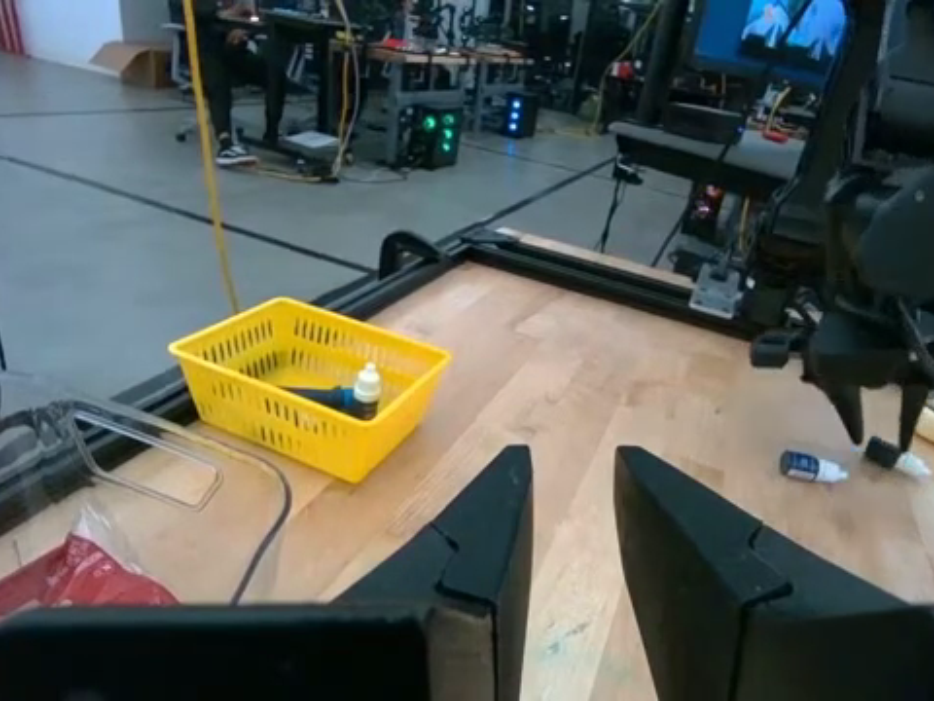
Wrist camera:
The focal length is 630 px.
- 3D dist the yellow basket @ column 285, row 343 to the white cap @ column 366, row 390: 10.4 centimetres
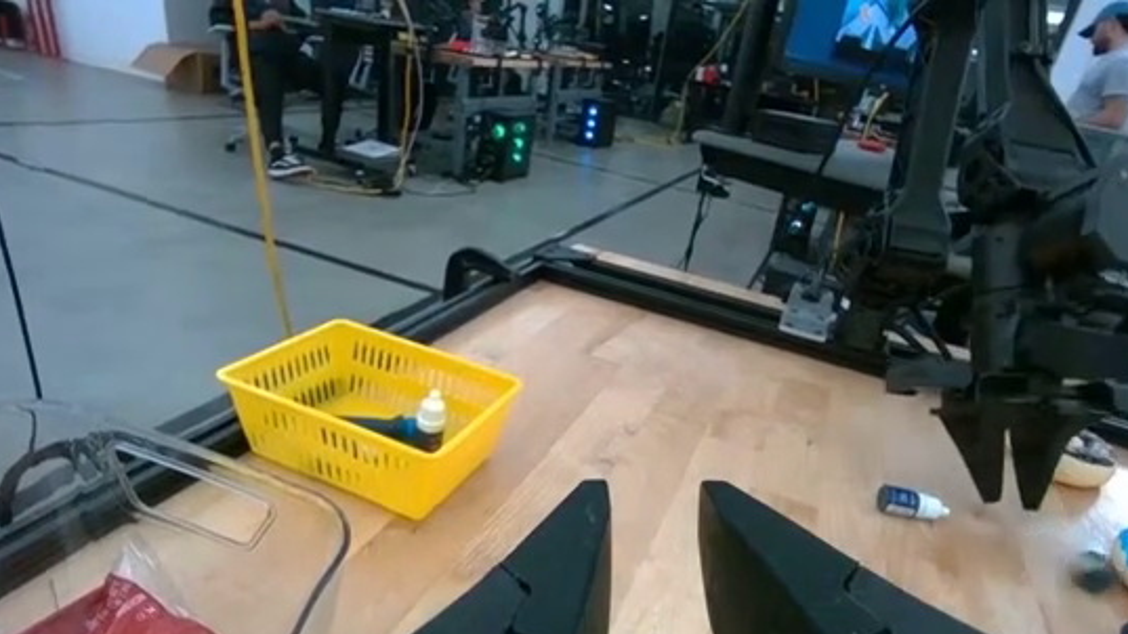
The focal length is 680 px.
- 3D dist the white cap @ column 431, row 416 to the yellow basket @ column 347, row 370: 10.1 centimetres
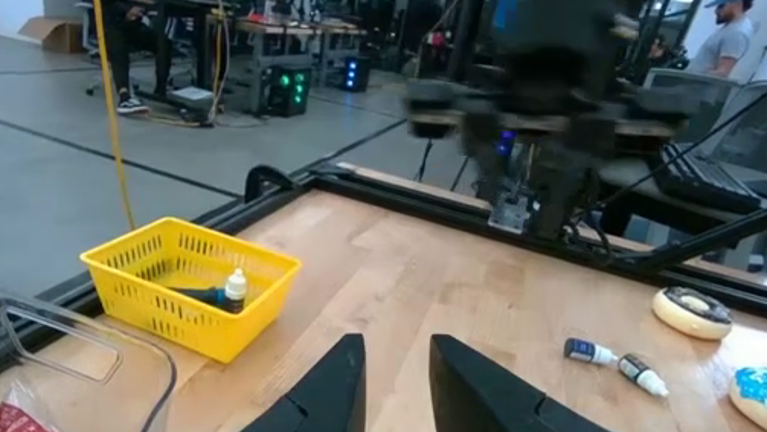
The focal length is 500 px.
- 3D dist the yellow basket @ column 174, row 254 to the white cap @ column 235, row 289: 9.9 centimetres
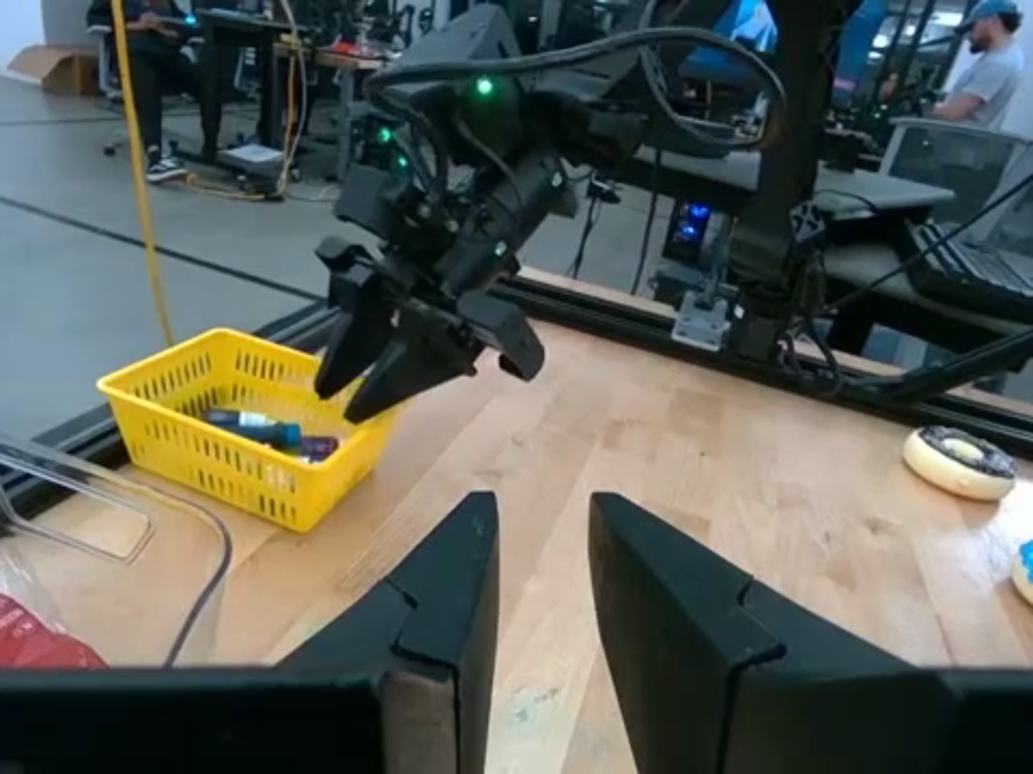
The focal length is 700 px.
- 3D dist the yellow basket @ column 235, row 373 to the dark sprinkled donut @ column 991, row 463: 60.3 centimetres
